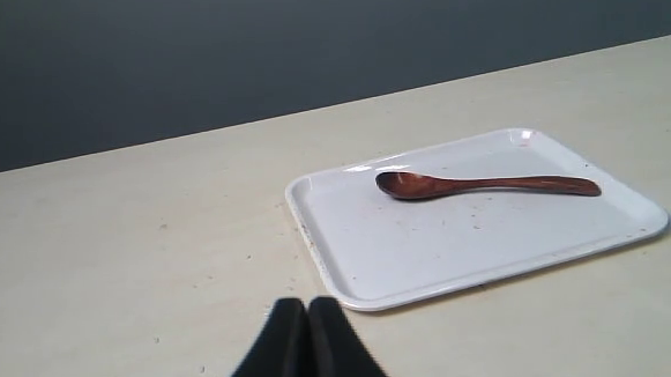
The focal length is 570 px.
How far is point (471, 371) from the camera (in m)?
0.342
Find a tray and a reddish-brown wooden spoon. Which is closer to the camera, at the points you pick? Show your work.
Tray: pixel (452, 251), depth ≈ 44.0 cm
Reddish-brown wooden spoon: pixel (486, 183), depth ≈ 51.1 cm
Depths: 44.0 < 51.1
Closer: tray
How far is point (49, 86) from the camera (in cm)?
85.2
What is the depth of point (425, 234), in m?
0.464
